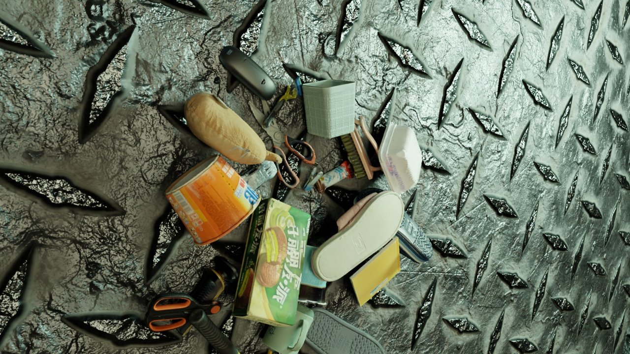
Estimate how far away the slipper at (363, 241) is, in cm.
100.2
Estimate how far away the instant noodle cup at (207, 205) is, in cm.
82.7
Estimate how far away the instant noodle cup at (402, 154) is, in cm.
109.0
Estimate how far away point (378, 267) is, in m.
1.078
